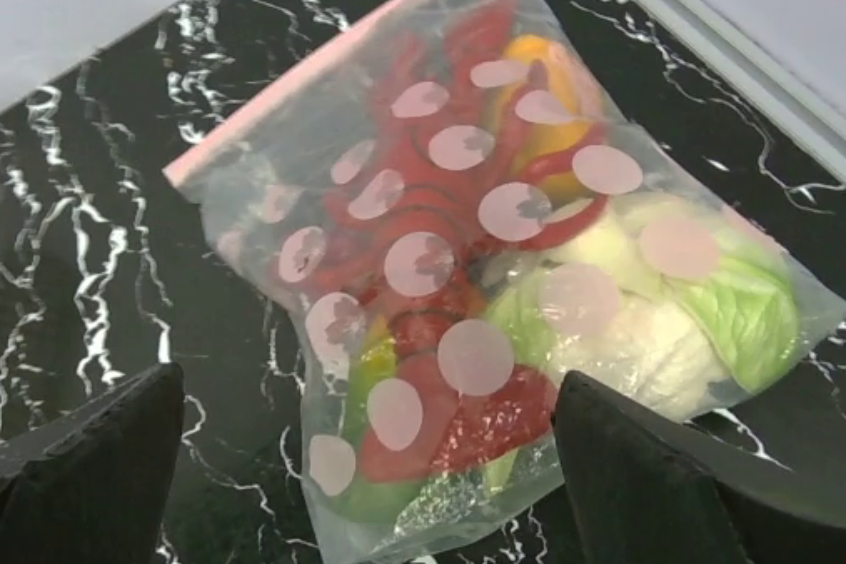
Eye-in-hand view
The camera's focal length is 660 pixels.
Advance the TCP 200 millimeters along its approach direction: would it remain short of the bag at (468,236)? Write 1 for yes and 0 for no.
0

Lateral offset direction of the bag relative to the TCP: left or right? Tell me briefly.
Should be right.

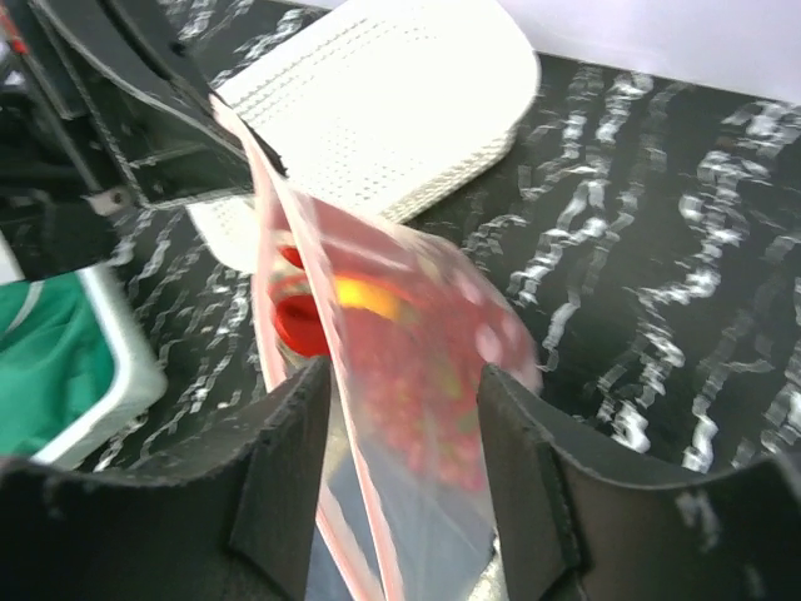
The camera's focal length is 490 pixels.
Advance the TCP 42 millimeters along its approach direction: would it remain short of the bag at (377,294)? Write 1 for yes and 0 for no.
1

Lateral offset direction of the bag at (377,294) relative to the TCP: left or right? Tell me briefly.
Should be left.

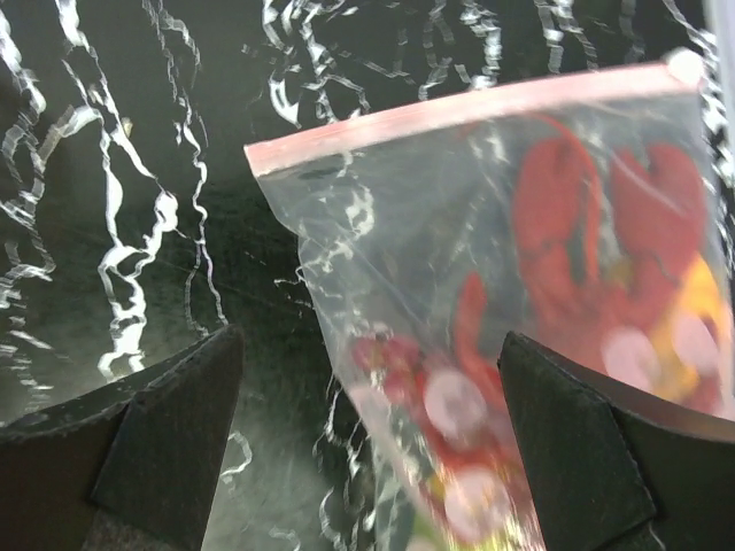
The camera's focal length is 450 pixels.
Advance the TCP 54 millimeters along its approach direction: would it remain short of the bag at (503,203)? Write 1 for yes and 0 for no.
1

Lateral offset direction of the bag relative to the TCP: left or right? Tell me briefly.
Should be right.

